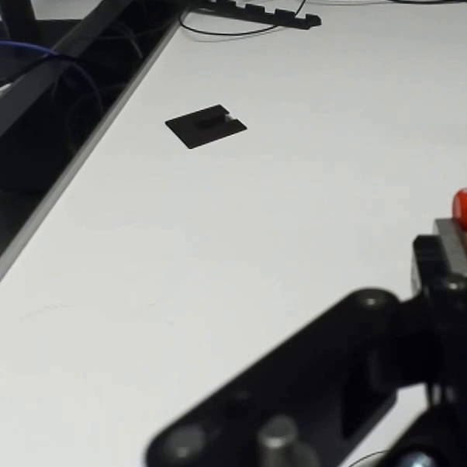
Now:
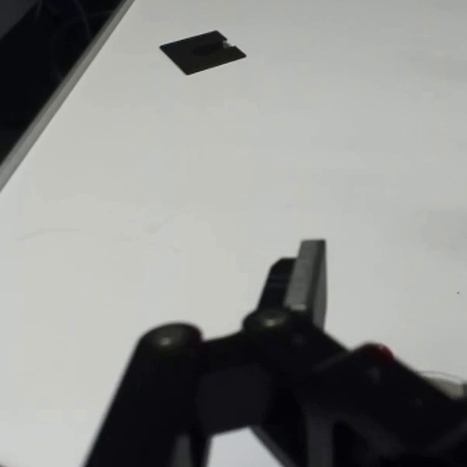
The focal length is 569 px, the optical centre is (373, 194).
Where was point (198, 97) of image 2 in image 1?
[201, 169]
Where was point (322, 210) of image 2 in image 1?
[316, 278]
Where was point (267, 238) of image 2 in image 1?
[262, 308]
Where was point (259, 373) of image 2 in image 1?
on the gripper
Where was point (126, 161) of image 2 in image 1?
[129, 235]
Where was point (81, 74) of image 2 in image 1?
[91, 150]
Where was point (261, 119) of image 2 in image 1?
[259, 190]
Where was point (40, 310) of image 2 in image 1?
[41, 386]
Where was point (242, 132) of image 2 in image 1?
[241, 202]
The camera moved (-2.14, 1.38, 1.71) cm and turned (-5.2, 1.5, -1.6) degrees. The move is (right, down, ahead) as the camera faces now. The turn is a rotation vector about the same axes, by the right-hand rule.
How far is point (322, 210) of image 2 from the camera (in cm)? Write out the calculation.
Same point in image 1: (316, 278)
Lens distortion: small
Without the rotation = (316, 278) rotated by (5.2, -1.5, 1.6) degrees = (300, 224)
Shift in x = 300 - 322 = -22 px
Pixels from centre = 300 - 373 = -73 px
Depth = (focal length × move right - pixels from centre × move ahead) / shift = (569 × (-2.14) - (-73) × 1.71) / (-22) = (-1217.66 - (-124.83)) / (-22) = -1092.83 / (-22) = 49.7 cm
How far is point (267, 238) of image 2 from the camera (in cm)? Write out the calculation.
Same point in image 1: (262, 308)
Lens distortion: small
Without the rotation = (262, 308) rotated by (5.2, -1.5, 1.6) degrees = (246, 252)
Shift in x = 246 - 267 = -21 px
Pixels from centre = 246 - 373 = -127 px
Depth = (focal length × move right - pixels from centre × move ahead) / shift = (569 × (-2.14) - (-127) × 1.71) / (-21) = (-1217.66 - (-217.17)) / (-21) = -1000.49 / (-21) = 47.6 cm
